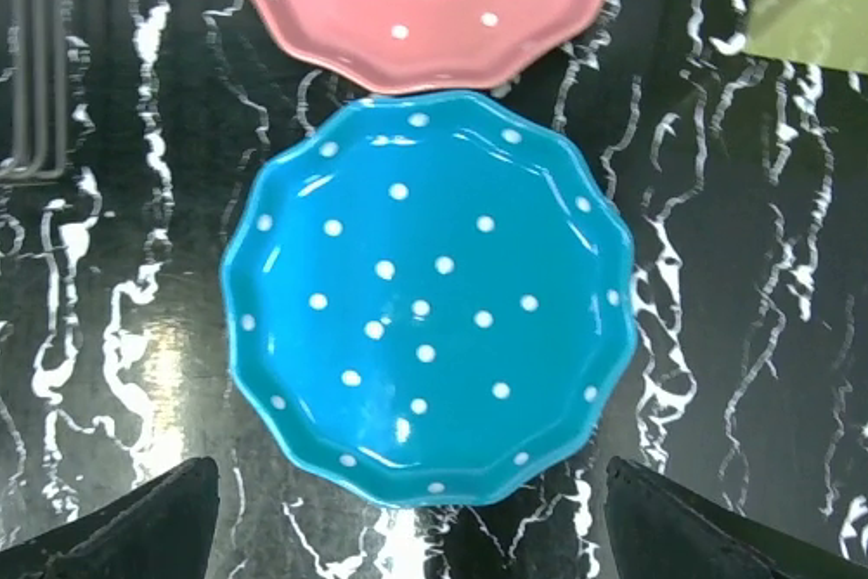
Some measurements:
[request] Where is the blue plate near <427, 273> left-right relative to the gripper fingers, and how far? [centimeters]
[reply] For the blue plate near <427, 273>: 0.8 cm right.
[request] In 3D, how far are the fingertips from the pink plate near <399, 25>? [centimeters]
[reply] 25.9 cm.
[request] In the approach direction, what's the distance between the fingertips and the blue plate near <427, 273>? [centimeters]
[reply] 17.5 cm ahead.
